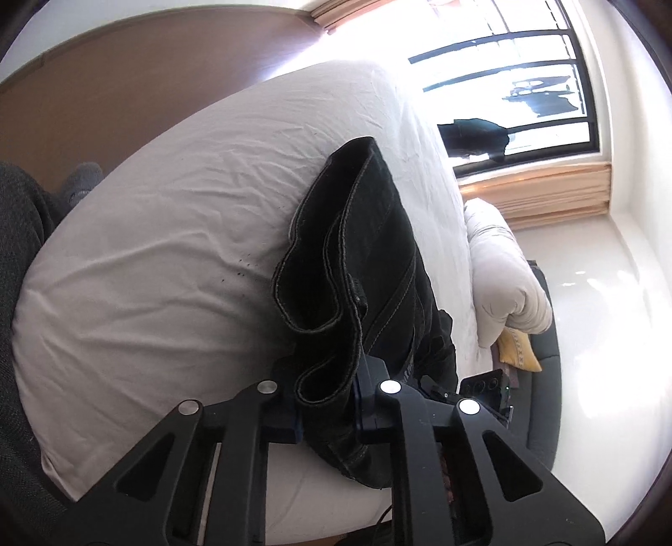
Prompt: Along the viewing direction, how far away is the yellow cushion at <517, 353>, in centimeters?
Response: 139.7

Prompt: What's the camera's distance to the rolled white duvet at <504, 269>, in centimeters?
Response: 106.5

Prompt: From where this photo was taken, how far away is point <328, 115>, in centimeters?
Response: 19.1

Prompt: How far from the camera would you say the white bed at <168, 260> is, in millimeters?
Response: 87

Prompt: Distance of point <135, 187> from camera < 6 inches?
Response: Yes.

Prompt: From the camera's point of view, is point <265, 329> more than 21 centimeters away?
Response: No.

